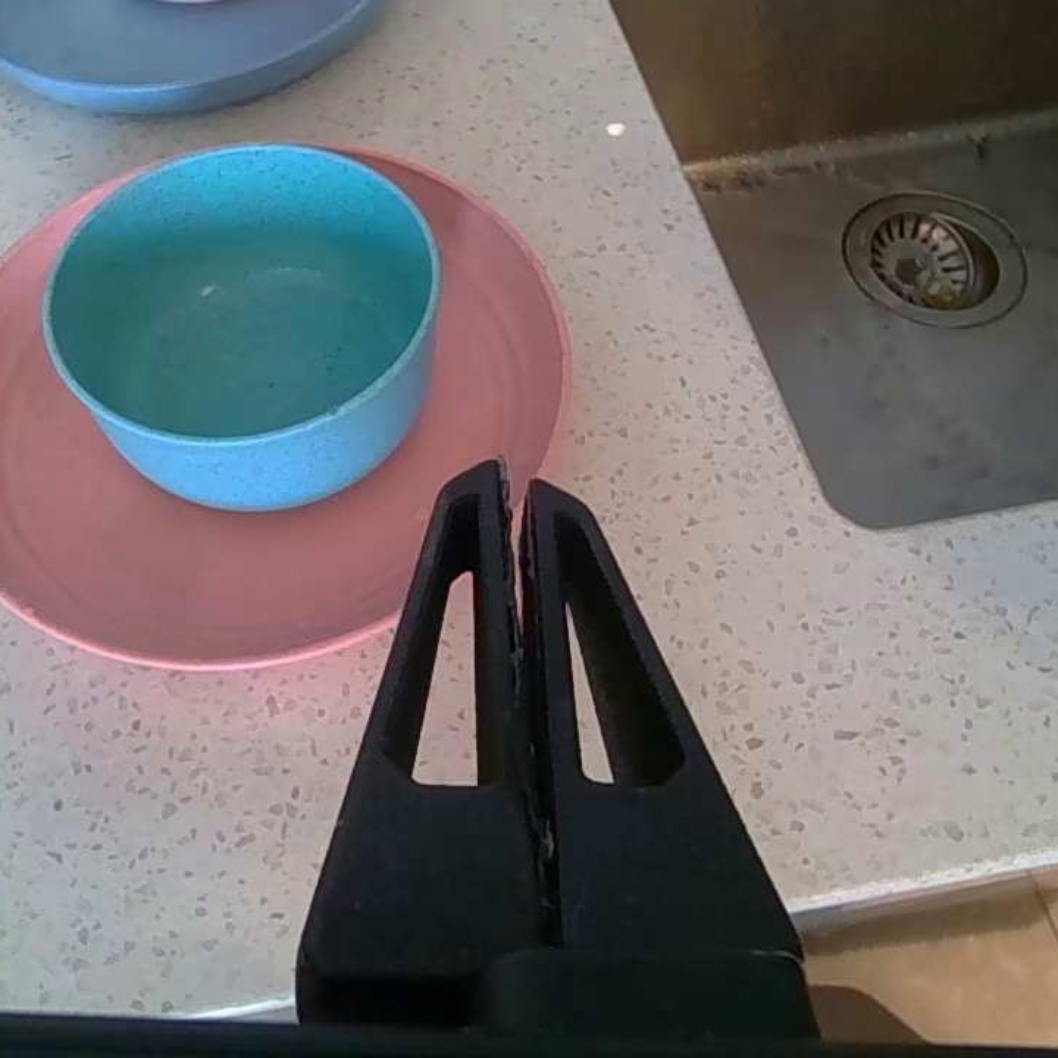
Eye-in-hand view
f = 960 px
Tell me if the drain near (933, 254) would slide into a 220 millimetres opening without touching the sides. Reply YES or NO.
YES
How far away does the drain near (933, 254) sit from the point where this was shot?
560 millimetres
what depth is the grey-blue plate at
344 millimetres
